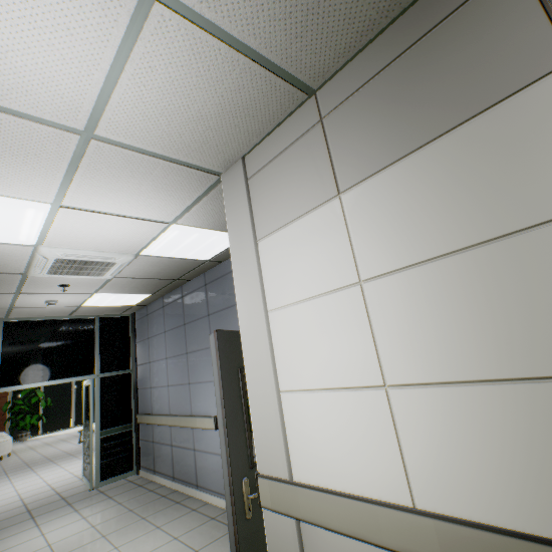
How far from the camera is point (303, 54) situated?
162cm

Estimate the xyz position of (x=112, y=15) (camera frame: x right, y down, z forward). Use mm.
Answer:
(-687, -1099, 1297)

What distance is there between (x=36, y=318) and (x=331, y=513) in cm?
684

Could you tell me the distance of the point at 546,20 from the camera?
110cm

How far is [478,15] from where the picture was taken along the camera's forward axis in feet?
4.13

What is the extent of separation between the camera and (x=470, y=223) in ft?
4.16

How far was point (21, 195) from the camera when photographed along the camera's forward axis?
7.95 feet

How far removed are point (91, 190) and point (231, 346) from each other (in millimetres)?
1645

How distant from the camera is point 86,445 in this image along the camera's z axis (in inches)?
270

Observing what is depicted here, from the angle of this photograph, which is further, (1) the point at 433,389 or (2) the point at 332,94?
(2) the point at 332,94

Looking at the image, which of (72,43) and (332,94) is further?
(332,94)

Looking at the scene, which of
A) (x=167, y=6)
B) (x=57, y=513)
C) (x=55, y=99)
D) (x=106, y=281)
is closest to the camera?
(x=167, y=6)

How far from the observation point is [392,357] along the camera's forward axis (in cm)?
149

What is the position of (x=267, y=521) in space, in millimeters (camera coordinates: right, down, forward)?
(-50, 1470, 2017)

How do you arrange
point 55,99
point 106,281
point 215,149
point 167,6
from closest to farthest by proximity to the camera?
point 167,6, point 55,99, point 215,149, point 106,281

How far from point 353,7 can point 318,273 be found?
130 cm

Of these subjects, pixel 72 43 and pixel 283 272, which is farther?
pixel 283 272

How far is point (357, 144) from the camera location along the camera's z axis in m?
1.67

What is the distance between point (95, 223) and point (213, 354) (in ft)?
5.90

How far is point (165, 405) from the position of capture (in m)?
6.04

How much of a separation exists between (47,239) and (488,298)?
370cm

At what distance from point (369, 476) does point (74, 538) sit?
190 inches

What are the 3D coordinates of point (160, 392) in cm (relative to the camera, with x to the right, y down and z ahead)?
(-219, 220, 622)
